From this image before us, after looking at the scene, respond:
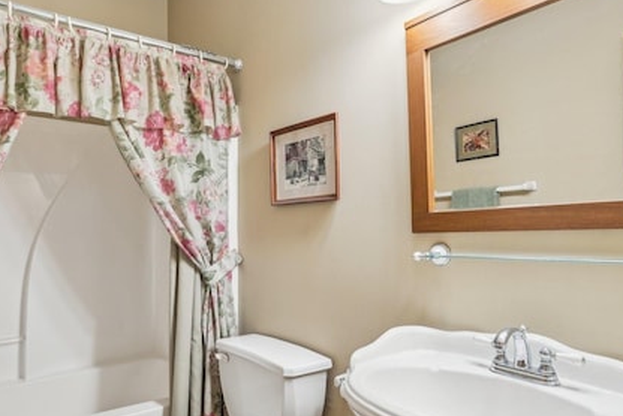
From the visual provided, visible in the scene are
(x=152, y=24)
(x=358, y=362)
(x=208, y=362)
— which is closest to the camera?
(x=358, y=362)

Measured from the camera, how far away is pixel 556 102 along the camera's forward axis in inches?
44.0

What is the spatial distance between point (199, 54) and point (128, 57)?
13.7 inches

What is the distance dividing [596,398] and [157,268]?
2.25 m

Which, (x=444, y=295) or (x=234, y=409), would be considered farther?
(x=234, y=409)

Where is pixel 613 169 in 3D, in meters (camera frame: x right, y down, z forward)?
(0.66, -0.08, 1.01)

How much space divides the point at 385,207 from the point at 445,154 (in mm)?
252

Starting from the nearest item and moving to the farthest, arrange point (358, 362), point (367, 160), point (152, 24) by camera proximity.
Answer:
point (358, 362)
point (367, 160)
point (152, 24)

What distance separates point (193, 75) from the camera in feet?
6.19

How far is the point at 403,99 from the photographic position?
4.53 ft

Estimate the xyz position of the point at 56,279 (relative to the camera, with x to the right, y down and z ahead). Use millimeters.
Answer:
(-1461, 407, 2140)

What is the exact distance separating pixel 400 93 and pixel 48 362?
2.23 m

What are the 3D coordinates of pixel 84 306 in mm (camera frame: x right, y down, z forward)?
(-1343, 581, 2228)

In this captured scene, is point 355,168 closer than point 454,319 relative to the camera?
No

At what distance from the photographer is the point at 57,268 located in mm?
2150

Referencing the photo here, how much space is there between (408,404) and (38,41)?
1782 mm

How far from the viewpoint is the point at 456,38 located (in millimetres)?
1254

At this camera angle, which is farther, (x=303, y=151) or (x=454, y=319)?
(x=303, y=151)

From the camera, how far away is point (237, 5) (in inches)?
81.2

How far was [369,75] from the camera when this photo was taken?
1.48m

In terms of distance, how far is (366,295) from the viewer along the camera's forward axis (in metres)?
1.46

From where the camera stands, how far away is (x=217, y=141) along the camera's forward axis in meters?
1.95

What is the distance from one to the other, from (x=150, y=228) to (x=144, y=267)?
253 mm
